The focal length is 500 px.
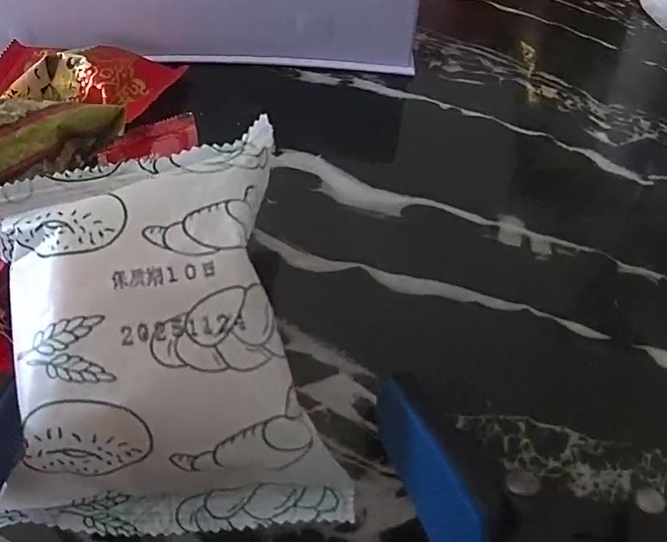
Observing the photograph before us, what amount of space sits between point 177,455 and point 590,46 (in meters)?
0.276

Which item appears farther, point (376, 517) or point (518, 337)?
point (518, 337)

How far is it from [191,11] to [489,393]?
178mm

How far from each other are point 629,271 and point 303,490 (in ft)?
0.454

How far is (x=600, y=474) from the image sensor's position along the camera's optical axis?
0.129 meters

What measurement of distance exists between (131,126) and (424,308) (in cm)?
13.0

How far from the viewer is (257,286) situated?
0.347 feet

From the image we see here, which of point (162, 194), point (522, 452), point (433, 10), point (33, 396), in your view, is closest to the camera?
point (33, 396)

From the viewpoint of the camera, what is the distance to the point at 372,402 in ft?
0.448

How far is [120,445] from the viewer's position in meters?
0.087

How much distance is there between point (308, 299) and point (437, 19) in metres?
0.169

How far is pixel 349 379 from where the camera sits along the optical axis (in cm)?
13.9

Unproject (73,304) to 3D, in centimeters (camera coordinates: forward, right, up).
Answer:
(9.0, -5.1, -0.7)

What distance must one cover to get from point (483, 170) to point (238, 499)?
0.140 meters

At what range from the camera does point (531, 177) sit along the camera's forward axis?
0.181 metres

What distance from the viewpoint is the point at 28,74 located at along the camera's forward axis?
15.3 cm

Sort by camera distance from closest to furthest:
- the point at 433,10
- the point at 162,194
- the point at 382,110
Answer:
the point at 162,194, the point at 382,110, the point at 433,10

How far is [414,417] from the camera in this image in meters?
0.100

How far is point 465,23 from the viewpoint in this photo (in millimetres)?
231

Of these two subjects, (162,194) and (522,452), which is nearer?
(162,194)

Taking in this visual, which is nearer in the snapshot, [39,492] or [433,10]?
[39,492]

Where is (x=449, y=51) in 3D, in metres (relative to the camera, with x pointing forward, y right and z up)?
(0.216, 0.059, 0.100)

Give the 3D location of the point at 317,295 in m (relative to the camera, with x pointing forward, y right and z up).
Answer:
(0.151, -0.005, -0.007)
